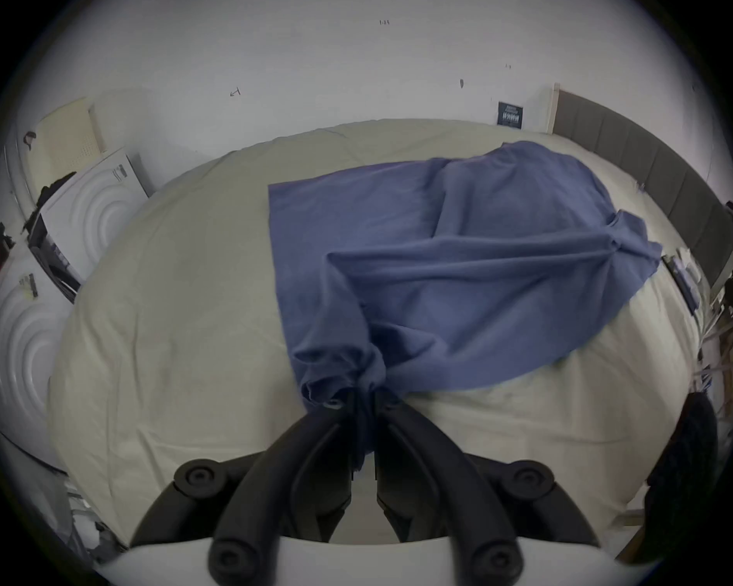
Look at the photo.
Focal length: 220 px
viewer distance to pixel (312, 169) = 333 millimetres
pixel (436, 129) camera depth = 506 millimetres
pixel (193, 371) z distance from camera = 137 millimetres
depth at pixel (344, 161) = 345 millimetres
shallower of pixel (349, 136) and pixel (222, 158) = pixel (349, 136)
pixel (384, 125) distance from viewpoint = 564 millimetres
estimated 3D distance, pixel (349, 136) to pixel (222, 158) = 549 millimetres
